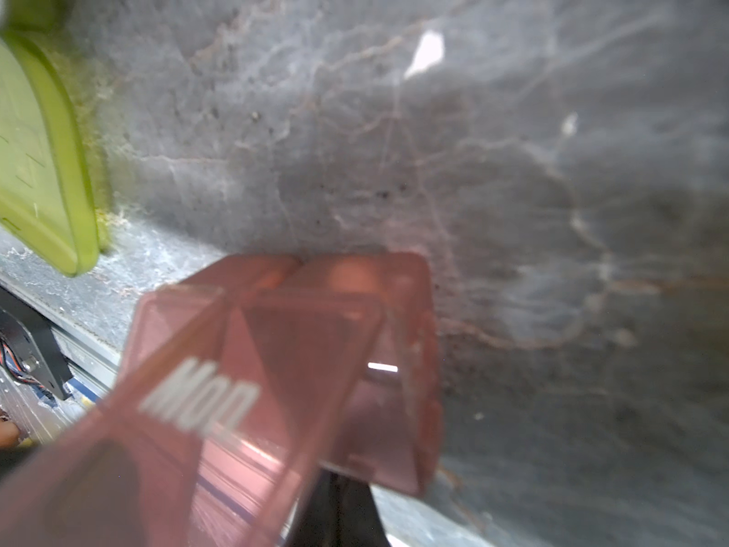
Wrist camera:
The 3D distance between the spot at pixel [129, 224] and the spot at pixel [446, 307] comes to 4 inches.
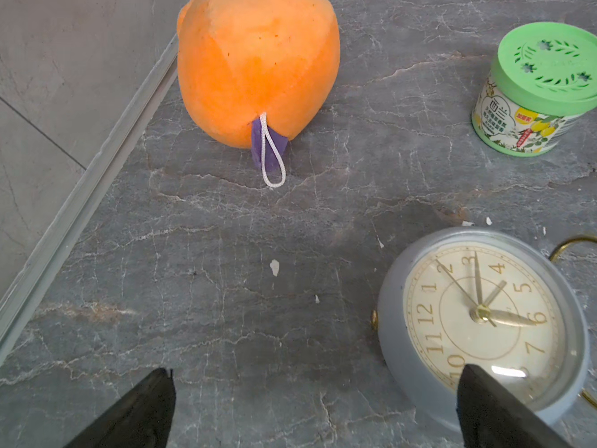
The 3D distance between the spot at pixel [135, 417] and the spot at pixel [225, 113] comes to 6 inches.
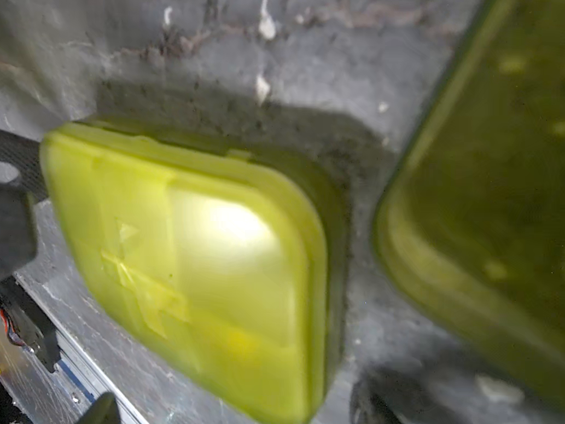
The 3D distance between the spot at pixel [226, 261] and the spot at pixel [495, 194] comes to 2 inches.
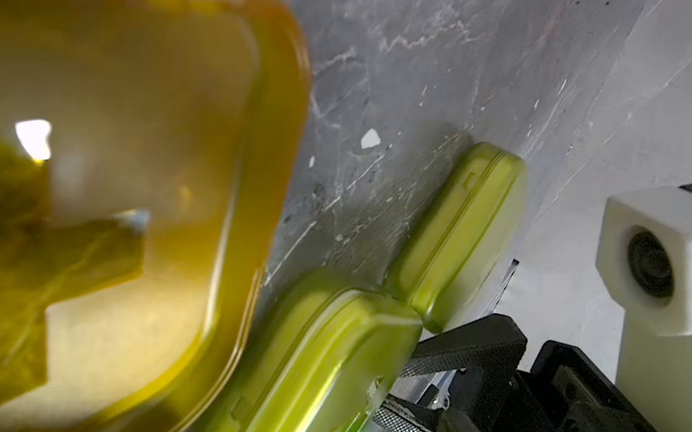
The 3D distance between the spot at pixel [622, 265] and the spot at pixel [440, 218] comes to 2 inches.
